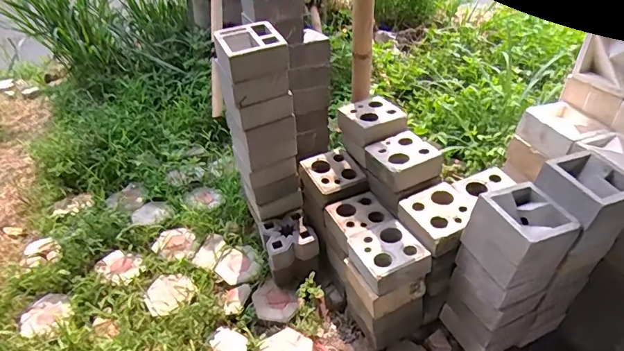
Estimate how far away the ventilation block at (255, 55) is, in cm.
140.9
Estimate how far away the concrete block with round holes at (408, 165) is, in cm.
150.2
